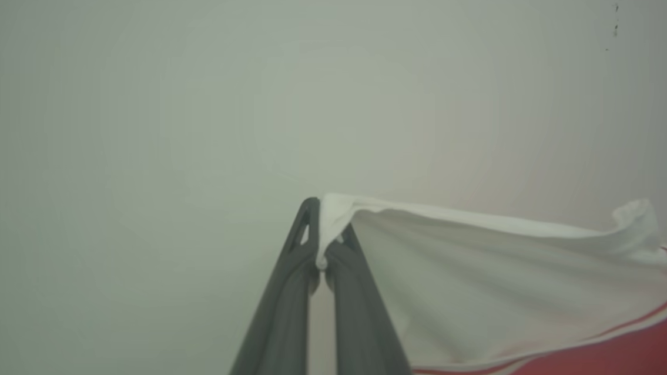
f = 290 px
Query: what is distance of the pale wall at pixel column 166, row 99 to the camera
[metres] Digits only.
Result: 0.235
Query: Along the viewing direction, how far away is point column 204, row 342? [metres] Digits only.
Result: 0.276
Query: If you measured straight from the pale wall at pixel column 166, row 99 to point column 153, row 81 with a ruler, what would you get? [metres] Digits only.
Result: 0.017
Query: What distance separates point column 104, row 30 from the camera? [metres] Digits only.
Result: 0.228
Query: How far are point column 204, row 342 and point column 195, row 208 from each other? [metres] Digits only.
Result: 0.133
